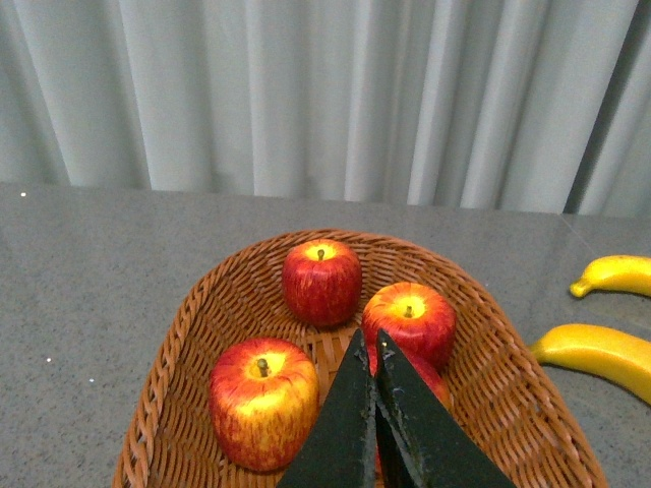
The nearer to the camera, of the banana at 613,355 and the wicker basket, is the wicker basket.
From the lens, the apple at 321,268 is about 0.32 m away.
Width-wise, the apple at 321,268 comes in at 0.07 m.
